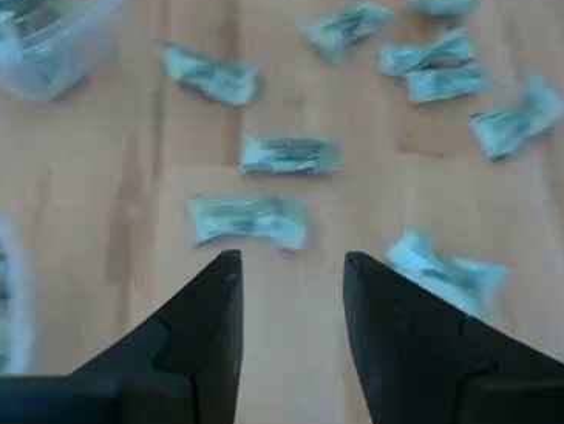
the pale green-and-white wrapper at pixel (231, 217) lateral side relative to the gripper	Left
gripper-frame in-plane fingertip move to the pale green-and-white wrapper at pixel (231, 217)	0.02 metres to the left, then 0.04 metres down
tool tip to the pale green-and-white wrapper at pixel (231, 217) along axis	0.13 metres
